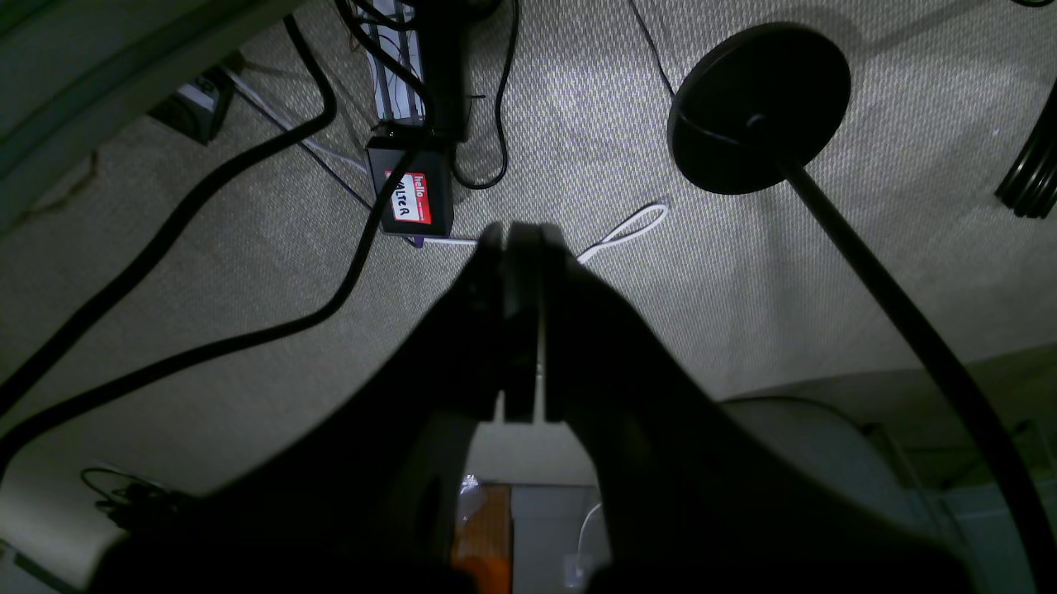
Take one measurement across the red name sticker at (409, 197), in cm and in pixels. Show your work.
Actual span ≈ 6.4 cm
Edge pixels: (406, 174), (412, 221)
Apparent span = √((412 - 406)² + (221 - 174)²) = 47 px
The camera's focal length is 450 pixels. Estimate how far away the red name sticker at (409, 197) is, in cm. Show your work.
Depth = focal length · actual span / apparent span = 450 · 6.4 / 47 = 61.3 cm
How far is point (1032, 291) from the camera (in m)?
0.837
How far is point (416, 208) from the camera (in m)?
0.602
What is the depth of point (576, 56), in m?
0.549
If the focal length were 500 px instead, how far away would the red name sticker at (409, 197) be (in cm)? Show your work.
Depth = focal length · actual span / apparent span = 500 · 6.4 / 47 = 68.1 cm
